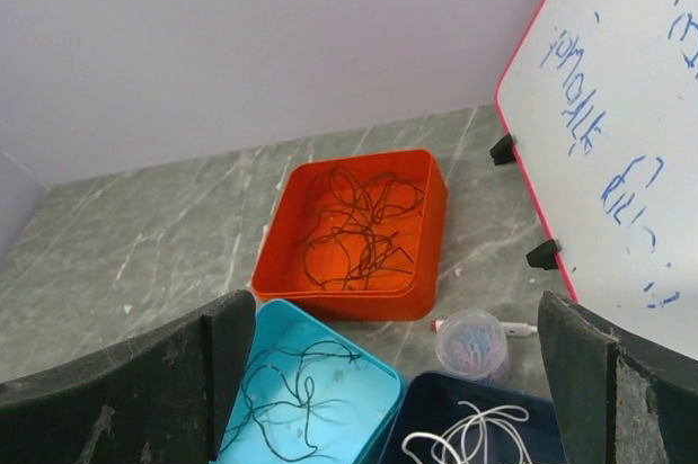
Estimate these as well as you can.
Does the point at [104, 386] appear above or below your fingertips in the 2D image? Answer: below
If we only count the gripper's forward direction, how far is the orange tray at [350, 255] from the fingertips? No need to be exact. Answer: 27 cm
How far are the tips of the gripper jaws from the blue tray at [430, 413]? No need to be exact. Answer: 31 cm
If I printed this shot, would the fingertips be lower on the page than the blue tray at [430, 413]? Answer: no
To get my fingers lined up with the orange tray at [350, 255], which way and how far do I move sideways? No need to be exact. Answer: left: 7 cm
